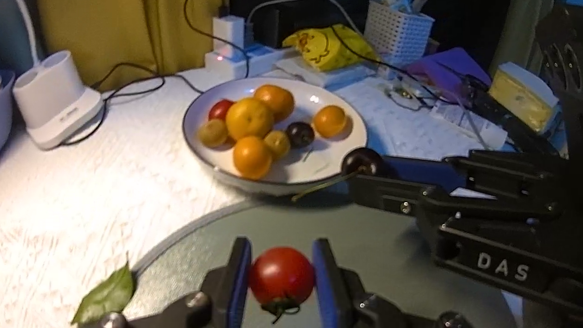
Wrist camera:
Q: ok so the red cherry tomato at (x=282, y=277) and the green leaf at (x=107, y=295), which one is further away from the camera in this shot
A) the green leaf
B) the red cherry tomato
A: A
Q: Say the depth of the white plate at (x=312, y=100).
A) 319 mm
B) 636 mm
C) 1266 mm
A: A
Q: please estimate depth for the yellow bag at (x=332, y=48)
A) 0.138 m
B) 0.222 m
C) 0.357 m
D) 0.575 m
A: C
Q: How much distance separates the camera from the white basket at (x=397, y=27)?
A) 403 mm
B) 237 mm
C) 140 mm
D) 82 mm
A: A
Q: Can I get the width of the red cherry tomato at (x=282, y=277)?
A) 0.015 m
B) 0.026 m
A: B
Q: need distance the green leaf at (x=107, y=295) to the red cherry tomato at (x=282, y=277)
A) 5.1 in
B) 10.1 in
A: A
